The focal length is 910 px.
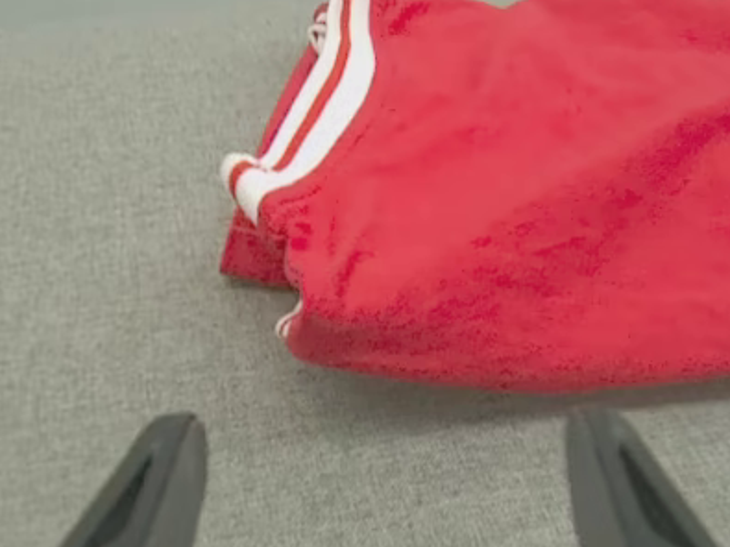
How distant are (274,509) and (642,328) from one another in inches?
3.40

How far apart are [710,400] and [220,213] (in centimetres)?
13.2

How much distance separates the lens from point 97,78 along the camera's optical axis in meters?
0.305

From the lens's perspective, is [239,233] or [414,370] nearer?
[414,370]

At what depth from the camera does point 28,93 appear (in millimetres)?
297

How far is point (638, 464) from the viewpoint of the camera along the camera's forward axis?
9.2 centimetres

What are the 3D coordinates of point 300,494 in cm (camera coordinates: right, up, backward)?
(-1.3, -4.4, -17.9)

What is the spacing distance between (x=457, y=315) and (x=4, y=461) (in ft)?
0.318

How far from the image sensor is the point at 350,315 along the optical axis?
0.570ft

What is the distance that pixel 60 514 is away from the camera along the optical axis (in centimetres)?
17.3

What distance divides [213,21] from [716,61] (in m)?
0.171

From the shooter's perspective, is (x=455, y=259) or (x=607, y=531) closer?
(x=607, y=531)

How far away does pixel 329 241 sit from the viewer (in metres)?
0.189

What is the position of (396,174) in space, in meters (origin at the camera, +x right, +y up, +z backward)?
(0.007, 0.022, -0.213)

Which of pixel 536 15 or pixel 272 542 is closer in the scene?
pixel 272 542

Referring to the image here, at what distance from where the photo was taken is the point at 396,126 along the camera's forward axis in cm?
23.1

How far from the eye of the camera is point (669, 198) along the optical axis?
0.215 metres

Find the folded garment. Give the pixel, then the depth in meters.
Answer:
(647, 182), 0.214 meters
